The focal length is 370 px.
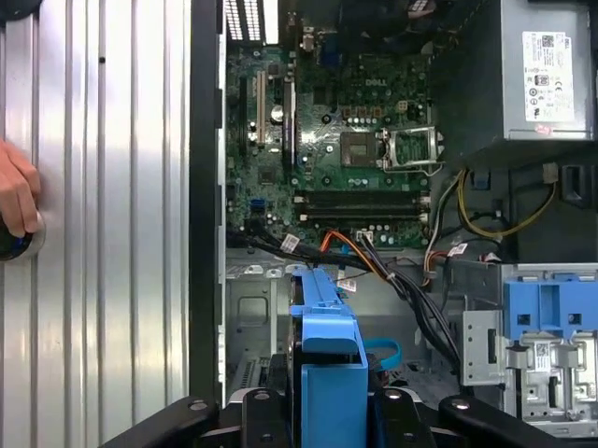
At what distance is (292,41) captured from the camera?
0.435 metres

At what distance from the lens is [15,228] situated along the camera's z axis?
1.336 feet

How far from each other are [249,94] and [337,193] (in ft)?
0.520

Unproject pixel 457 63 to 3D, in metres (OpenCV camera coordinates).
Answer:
(0.171, -0.177, 0.392)

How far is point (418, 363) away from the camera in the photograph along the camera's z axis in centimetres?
45.6

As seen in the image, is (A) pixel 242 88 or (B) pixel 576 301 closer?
(B) pixel 576 301

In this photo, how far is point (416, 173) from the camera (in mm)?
449

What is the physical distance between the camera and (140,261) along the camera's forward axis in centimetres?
45.0

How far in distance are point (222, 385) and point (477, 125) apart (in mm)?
326

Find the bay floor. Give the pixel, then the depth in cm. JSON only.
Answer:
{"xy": [250, 313], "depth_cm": 45.0}

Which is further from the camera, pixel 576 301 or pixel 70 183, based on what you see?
pixel 70 183

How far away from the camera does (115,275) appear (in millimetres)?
448

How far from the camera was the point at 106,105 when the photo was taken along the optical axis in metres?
0.456

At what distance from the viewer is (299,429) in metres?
0.122

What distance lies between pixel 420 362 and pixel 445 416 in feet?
1.236

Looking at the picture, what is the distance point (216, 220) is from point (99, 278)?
251mm

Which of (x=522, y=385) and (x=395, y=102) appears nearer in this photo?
(x=522, y=385)

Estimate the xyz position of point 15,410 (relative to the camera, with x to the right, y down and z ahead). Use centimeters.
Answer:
(-33.5, 21.5, 43.5)
